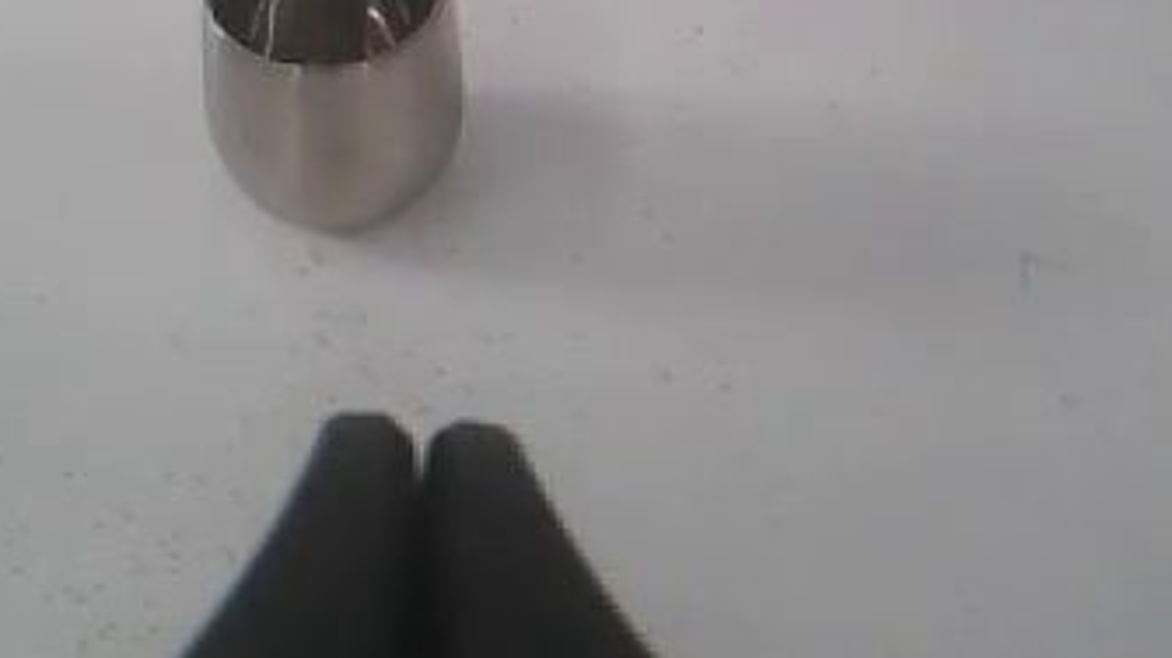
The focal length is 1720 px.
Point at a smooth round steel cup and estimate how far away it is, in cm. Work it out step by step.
Location: (334, 92)
Edges: (204, 66), (460, 66)
Size in pixels = 460 - 204 = 256 px
True size ~ 7.0 cm
Depth = focal length * true size / size in pixels = 1720 * 7.0 / 256 = 47.0 cm
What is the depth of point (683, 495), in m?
0.44
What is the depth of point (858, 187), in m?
0.51
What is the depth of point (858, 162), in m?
0.51
